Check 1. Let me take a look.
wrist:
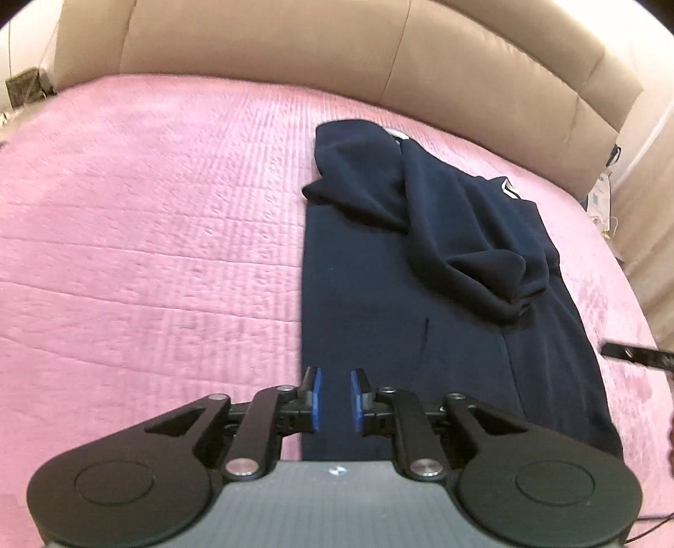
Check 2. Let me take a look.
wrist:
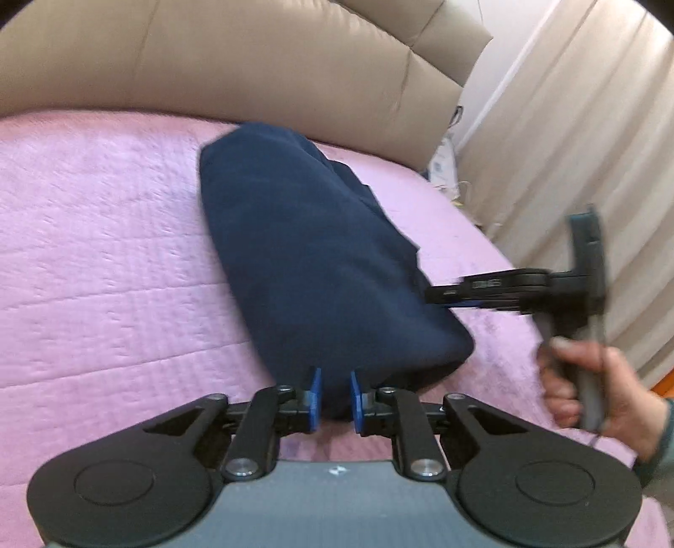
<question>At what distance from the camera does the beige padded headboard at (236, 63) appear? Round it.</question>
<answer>45 centimetres.</answer>
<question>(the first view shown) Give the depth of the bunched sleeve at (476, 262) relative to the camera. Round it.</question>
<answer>37 centimetres.</answer>
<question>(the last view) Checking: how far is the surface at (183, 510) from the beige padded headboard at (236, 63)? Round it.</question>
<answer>65 centimetres.</answer>
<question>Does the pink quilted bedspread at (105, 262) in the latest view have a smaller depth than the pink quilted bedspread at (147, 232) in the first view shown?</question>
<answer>Yes.</answer>
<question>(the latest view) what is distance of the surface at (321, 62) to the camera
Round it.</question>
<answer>56 centimetres.</answer>
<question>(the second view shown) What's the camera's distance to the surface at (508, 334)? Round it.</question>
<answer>49 centimetres.</answer>
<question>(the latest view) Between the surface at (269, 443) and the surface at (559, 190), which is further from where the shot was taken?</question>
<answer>The surface at (559, 190).</answer>
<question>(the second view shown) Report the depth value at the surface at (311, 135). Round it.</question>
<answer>68 centimetres.</answer>
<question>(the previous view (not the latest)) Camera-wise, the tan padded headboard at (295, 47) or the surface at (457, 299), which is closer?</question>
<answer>The surface at (457, 299).</answer>
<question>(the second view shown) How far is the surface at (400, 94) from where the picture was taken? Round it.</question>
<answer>74 centimetres.</answer>
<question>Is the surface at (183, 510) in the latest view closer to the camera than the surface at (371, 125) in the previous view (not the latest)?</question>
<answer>Yes.</answer>
